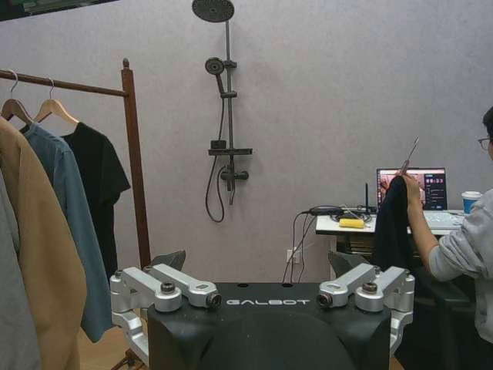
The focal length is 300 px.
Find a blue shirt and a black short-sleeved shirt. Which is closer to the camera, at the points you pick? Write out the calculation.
Blue shirt: pixel (54, 152), depth ~ 85.1 cm
Black short-sleeved shirt: pixel (103, 176), depth ~ 98.6 cm
Depths: 85.1 < 98.6
Closer to the camera: blue shirt
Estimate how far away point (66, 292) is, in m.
0.793
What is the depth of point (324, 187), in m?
1.942
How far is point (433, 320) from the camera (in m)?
1.029
